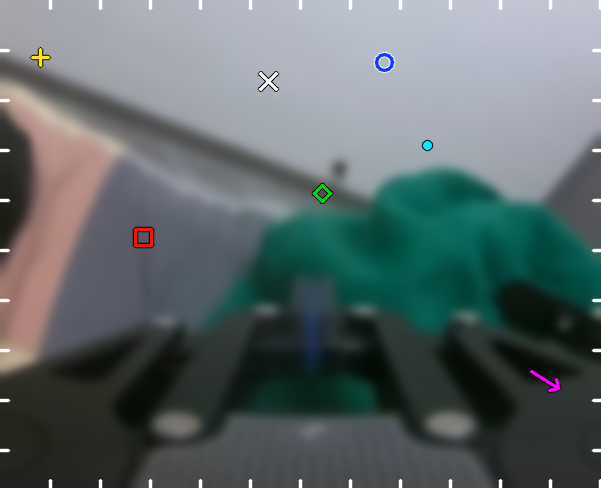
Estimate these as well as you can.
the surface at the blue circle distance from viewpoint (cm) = 112.0
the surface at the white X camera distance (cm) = 115.0
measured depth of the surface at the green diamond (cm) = 144.9
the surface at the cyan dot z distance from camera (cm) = 132.0
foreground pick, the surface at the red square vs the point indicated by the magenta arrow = point indicated by the magenta arrow
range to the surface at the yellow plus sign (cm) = 104.2
